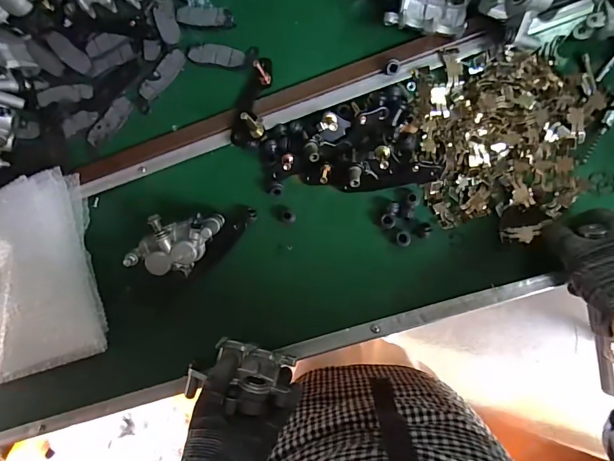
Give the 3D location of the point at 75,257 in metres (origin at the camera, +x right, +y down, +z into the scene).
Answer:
(-0.271, 0.032, 0.453)

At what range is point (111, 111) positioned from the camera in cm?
49.8

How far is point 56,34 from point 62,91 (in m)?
0.07

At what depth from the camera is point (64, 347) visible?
44.3 cm

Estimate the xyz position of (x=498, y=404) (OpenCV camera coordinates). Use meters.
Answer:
(0.547, 0.495, 1.100)

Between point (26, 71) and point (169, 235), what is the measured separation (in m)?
0.31

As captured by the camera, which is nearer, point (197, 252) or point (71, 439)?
point (197, 252)

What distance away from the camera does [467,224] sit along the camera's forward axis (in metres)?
0.42

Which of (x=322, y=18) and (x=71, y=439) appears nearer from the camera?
(x=322, y=18)

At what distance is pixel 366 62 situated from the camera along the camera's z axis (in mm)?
457

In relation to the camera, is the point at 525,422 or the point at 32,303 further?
the point at 525,422

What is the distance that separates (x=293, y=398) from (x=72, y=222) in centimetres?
33.3

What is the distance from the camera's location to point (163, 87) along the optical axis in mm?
488

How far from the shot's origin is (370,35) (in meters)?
0.46

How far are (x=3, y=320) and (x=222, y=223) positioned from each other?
0.27 metres

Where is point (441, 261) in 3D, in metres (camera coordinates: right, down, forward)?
(0.150, 0.034, 0.429)

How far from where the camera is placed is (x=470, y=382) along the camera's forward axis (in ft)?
3.65

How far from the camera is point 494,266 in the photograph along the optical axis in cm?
41.9

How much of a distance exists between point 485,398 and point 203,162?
3.469ft

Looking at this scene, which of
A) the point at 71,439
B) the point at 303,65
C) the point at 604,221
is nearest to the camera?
the point at 604,221

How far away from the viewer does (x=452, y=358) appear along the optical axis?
112.0cm

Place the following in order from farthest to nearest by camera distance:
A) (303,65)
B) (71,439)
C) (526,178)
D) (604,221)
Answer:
(71,439), (303,65), (526,178), (604,221)

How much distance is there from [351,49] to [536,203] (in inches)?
10.92
